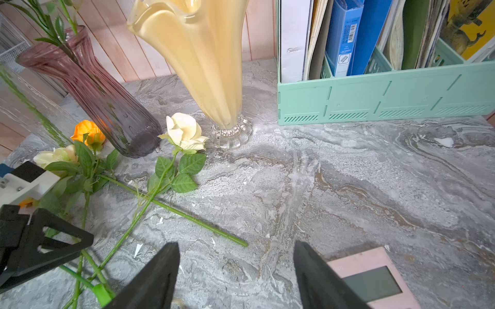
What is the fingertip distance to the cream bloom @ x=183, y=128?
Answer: Looks like 27.1cm.
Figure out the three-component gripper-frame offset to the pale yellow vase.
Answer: 4.5cm to the left, 11.2cm up and 13.9cm forward from the fingertips.
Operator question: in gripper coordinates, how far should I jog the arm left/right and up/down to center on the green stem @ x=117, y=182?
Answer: To line the gripper up with the green stem @ x=117, y=182 in its own frame, it should move 25.1cm to the left and 12.5cm down.
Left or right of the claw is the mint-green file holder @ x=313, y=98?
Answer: Right for the mint-green file holder.
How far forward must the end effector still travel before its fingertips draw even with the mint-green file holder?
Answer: The mint-green file holder is 24.3cm ahead.
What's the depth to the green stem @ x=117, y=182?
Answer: I'd say 35.8cm.
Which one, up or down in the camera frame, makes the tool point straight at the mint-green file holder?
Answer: Up, toward the mint-green file holder.
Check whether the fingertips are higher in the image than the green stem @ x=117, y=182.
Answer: No.
